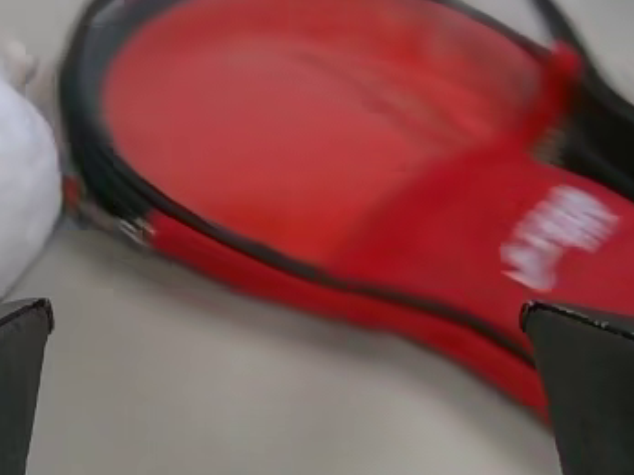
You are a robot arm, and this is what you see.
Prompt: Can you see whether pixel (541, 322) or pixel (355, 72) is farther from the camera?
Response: pixel (355, 72)

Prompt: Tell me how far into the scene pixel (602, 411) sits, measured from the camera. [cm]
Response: approx. 8.8 centimeters

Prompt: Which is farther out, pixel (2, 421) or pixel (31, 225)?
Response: pixel (31, 225)

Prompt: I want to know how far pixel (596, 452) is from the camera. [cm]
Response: approx. 8.8 centimeters

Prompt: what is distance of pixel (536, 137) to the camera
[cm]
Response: approx. 22.9 centimeters

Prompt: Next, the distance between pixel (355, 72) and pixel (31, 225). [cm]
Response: approx. 11.4 centimeters

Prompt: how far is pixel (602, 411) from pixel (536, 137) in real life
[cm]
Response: approx. 15.3 centimeters

